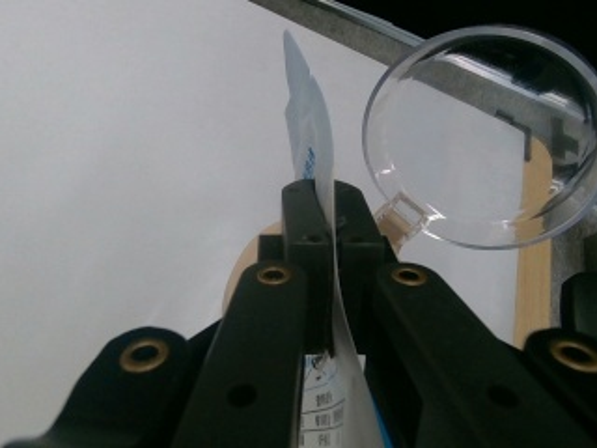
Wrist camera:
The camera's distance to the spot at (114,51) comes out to 302 mm.
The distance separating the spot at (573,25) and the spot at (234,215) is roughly 1174 mm.
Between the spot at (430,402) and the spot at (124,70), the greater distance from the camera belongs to the spot at (124,70).
